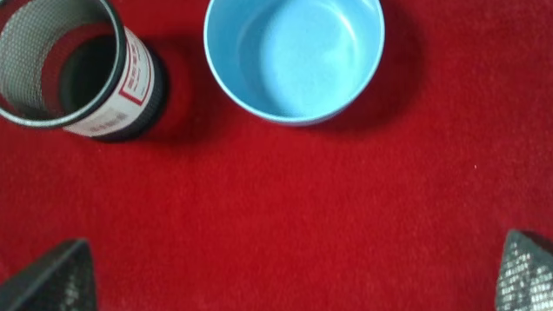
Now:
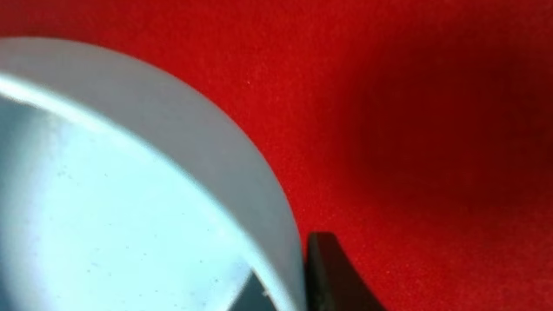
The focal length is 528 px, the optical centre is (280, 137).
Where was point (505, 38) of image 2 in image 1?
[532, 37]
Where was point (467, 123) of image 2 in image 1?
[507, 100]
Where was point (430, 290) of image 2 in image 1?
[484, 243]
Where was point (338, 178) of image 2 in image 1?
[404, 140]
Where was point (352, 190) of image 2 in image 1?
[416, 151]
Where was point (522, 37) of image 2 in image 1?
[545, 37]
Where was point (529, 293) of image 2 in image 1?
out of view
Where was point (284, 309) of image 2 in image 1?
moved
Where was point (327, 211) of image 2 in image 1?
[395, 168]
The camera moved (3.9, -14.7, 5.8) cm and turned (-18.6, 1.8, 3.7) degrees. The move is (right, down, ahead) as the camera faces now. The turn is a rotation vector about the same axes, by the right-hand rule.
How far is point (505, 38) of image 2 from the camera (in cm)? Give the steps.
Match in image 1: (532, 37)
Lens distortion: small
Corrected for the turn = (532, 37) rotated by (18.6, -1.8, -3.7) degrees = (530, -175)
Shift in y = -175 - 38 = -213 px
Pixels from centre = -175 - 137 = -312 px
Depth = (focal length · move down - pixels from centre · move ahead) / shift = (528 · (-14.7) - (-312) · 5.8) / (-213) = (-7761.6 - (-1809.6)) / (-213) = -5952 / (-213) = 27.9 cm
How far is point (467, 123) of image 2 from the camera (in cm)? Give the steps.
Match in image 1: (507, 100)
Lens distortion: small
Corrected for the turn = (507, 100) rotated by (18.6, -1.8, -3.7) degrees = (497, -97)
Shift in y = -97 - 123 = -220 px
Pixels from centre = -97 - 137 = -234 px
Depth = (focal length · move down - pixels from centre · move ahead) / shift = (528 · (-14.7) - (-234) · 5.8) / (-220) = (-7761.6 - (-1357.2)) / (-220) = -6404.4 / (-220) = 29.1 cm
